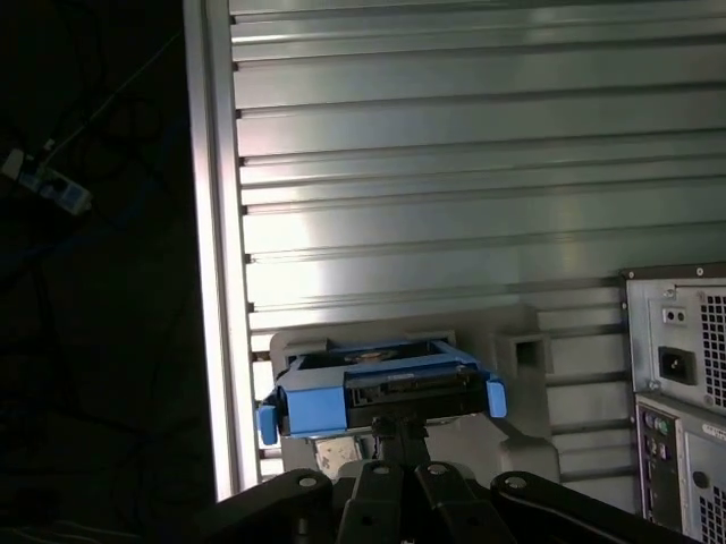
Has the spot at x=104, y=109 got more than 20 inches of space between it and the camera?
yes
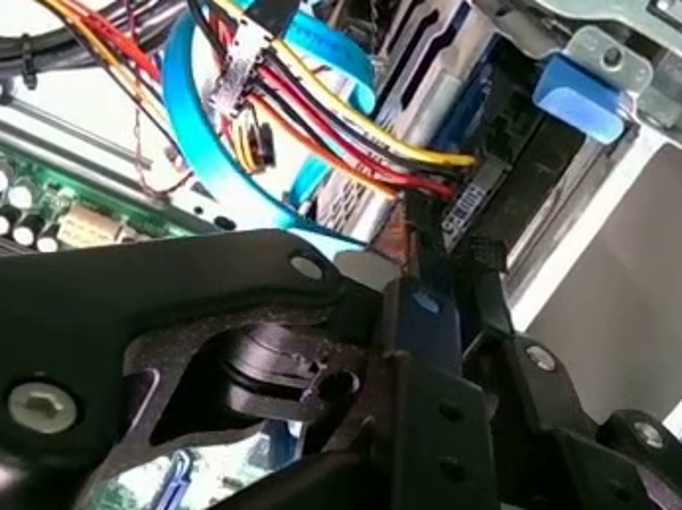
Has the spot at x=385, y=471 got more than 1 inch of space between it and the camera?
yes
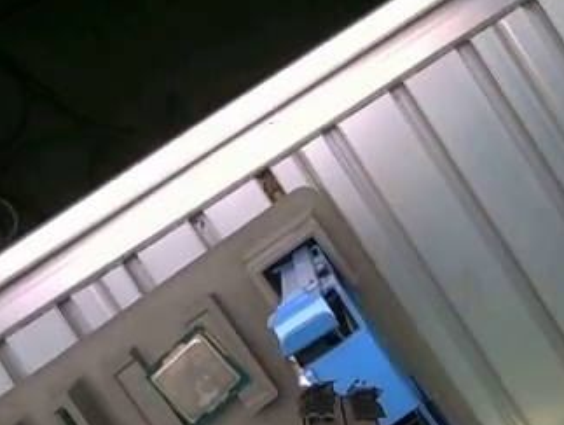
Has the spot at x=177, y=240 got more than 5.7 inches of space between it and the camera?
yes
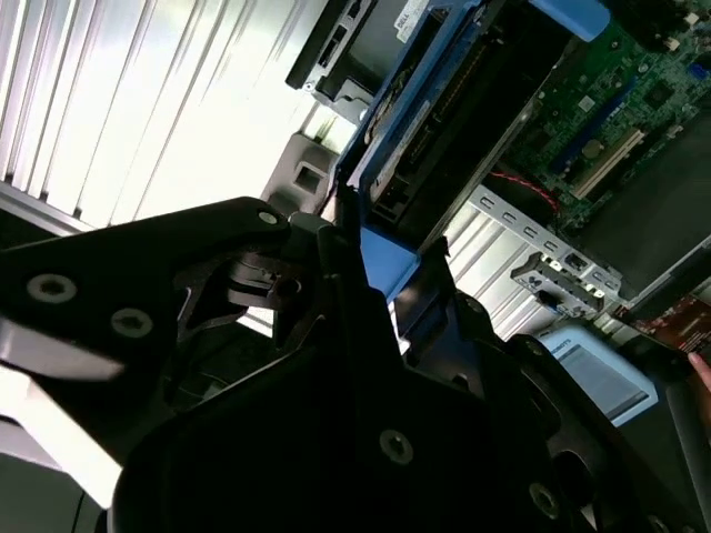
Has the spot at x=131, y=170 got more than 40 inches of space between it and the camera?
no
